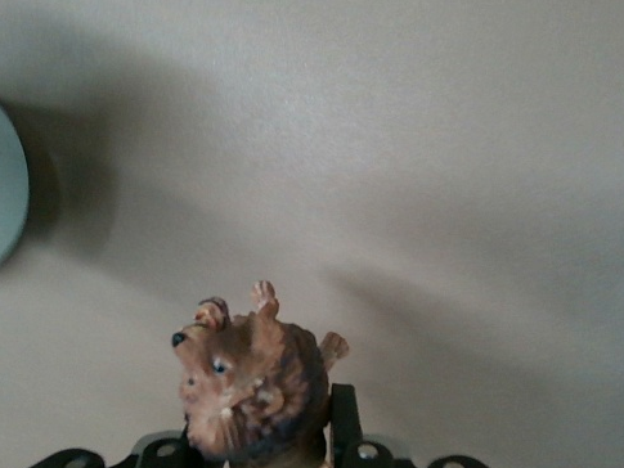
Estimate the camera's range to the lion statue near x=255, y=387. [meters] about 0.111 m
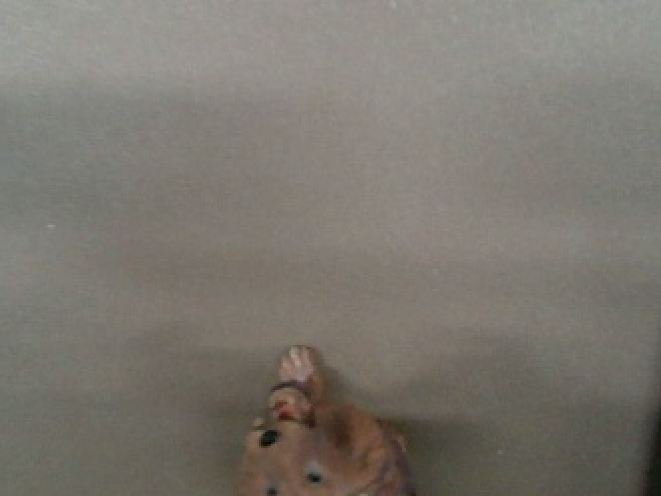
Estimate the camera's range to the spot at pixel x=175, y=302. [meters] about 0.195 m
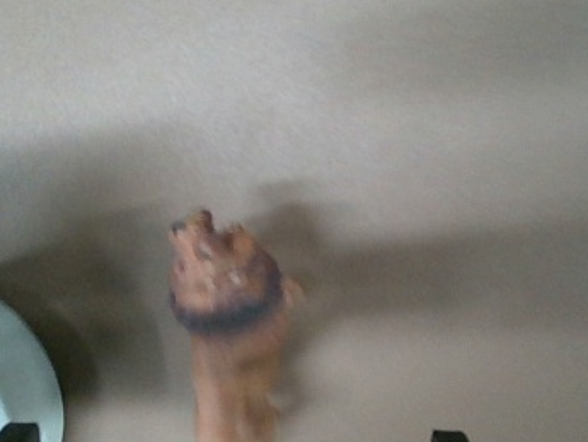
Estimate the camera's range to the spot at pixel x=418, y=352. [meters] about 0.259 m
